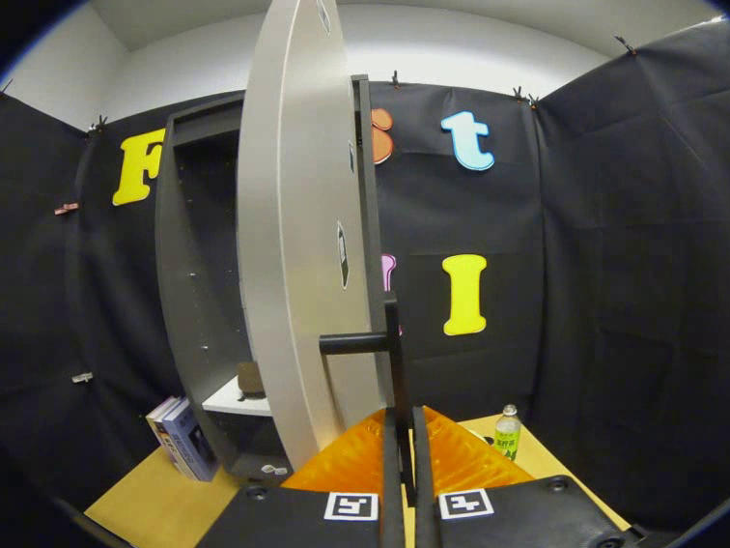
camera to the surface at (460,232) distance pls
a: 88.4 centimetres b: 54.4 centimetres
Answer:
a
Along the viewing direction, how far away is the surface at (366,211)?
a: 23.3 centimetres b: 39.7 centimetres
Answer:
b
What's the camera's distance to the surface at (294,414)?
a: 22.3 centimetres b: 10.6 centimetres
Answer:
b
Is the surface at (486,235) or the surface at (203,360) the nearer one?
a: the surface at (486,235) b: the surface at (203,360)
Answer:
b
Tell me the distance from the viewpoint to the surface at (548,111).
a: 86.5 centimetres b: 54.4 centimetres
Answer:
a
What is the distance between the camera and the surface at (220,340)?
a: 36.3 centimetres b: 59.3 centimetres c: 158.8 centimetres d: 97.1 centimetres
Answer:
b
